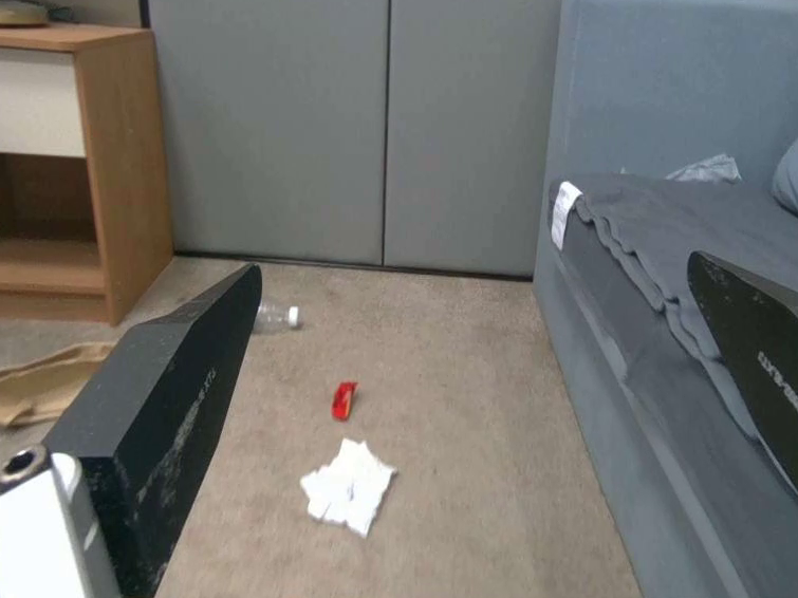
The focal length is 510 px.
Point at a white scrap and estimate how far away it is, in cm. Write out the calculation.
Position in the image: (345, 489)
Edges: (327, 521), (363, 441)
Span in pixels = √((363 - 327)² + (521 - 441)²) = 88 px
Real span ≈ 13.0 cm
Distance from the camera = focal length · real span / span in pixels = 510 · 13.0 / 88 = 75.3 cm
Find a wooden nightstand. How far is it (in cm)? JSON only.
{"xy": [49, 212], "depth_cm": 131.2}
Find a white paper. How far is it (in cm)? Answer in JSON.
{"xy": [567, 193], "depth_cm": 94.4}
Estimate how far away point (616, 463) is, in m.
0.76
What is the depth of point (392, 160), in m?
1.29
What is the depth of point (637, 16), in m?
1.02
